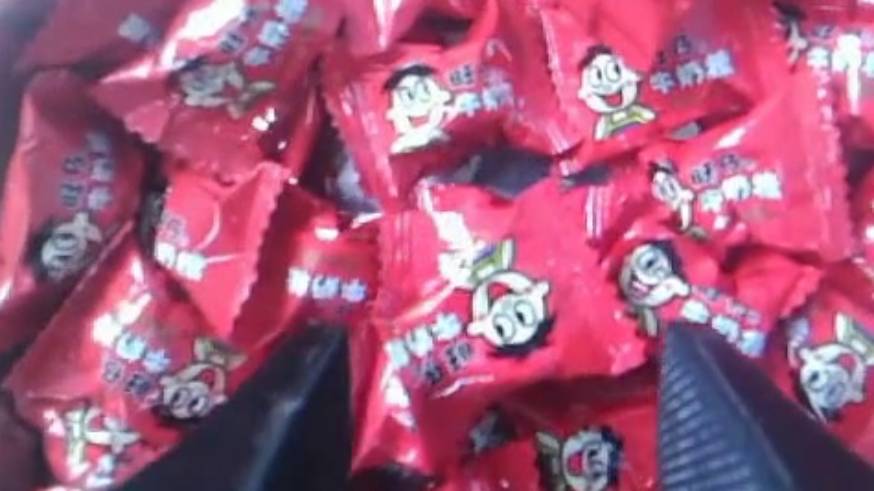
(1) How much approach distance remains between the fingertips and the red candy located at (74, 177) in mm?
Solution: About 36 mm.
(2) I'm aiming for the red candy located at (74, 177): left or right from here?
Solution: Left.
